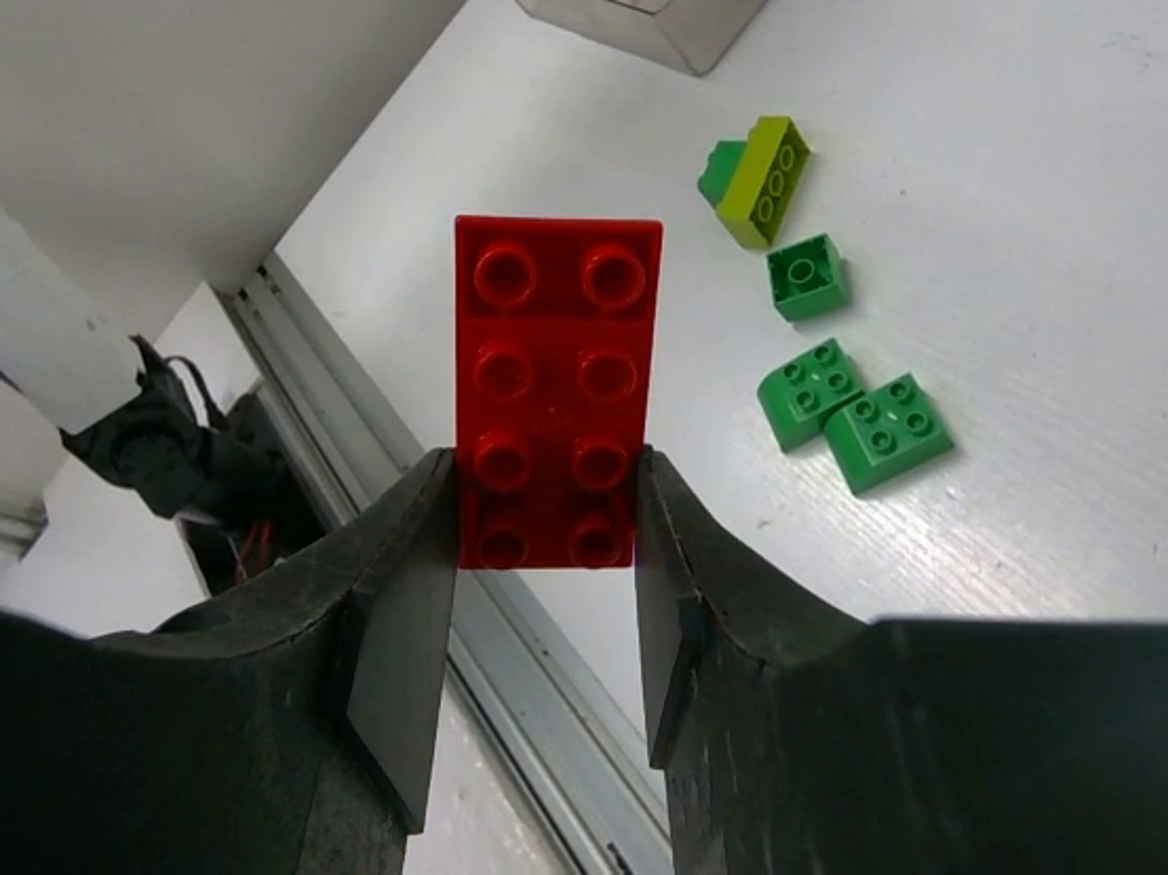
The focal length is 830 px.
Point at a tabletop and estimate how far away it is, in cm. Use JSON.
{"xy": [1069, 180], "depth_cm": 36.4}
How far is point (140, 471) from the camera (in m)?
0.506
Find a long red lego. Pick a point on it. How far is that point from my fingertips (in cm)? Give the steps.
Where the fingertips would meet: pixel (546, 469), depth ≈ 14.9 cm
Long red lego: pixel (557, 389), depth ≈ 13.3 cm
Ahead = object depth - fingertip depth = 13.3 - 14.9 = -1.6 cm
Right of the fingertips ≈ 0.2 cm
Down from the fingertips ≈ -1.5 cm
Straight-line distance = sqrt(ahead^2 + right^2 + down^2) = sqrt((-1.6)^2 + 0.2^2 + (-1.5)^2) = 2.2 cm
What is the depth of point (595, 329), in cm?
13.1
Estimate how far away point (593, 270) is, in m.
0.126
